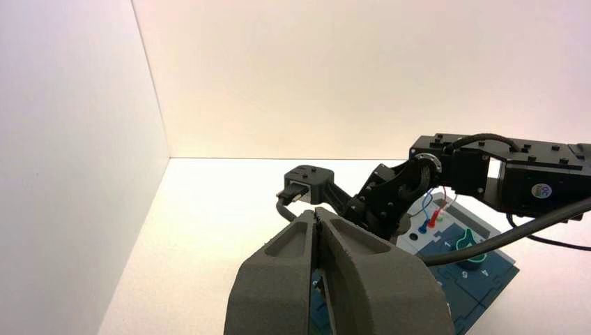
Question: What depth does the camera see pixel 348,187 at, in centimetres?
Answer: about 67.5 centimetres

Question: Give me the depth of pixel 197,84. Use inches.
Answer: about 24.8 inches

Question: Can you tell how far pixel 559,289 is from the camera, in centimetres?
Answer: about 50.6 centimetres

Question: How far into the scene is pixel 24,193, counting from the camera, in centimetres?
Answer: about 31.3 centimetres

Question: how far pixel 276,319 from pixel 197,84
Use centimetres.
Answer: about 63.3 centimetres

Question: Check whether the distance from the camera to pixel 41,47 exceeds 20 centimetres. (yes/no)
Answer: yes

